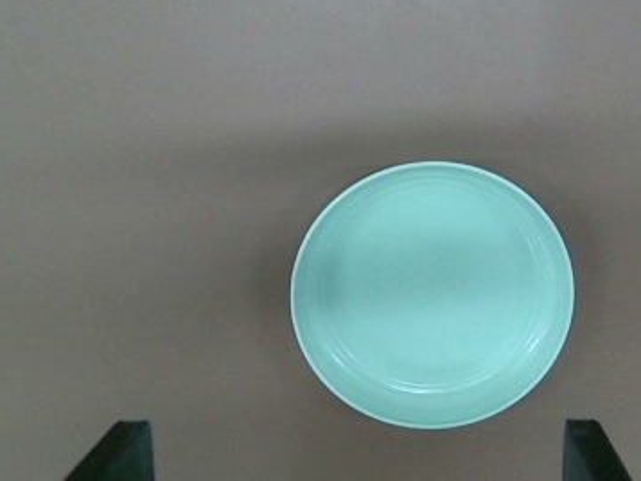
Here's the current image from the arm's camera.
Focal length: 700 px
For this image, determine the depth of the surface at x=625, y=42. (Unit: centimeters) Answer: approx. 44.7 cm
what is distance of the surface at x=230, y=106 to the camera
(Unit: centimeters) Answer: approx. 48.6 cm
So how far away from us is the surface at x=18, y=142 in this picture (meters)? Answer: approx. 0.508 m
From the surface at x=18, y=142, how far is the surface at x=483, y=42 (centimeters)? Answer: approx. 33.1 cm
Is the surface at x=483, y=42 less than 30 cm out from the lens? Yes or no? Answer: no
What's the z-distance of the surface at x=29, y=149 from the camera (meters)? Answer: approx. 0.509 m
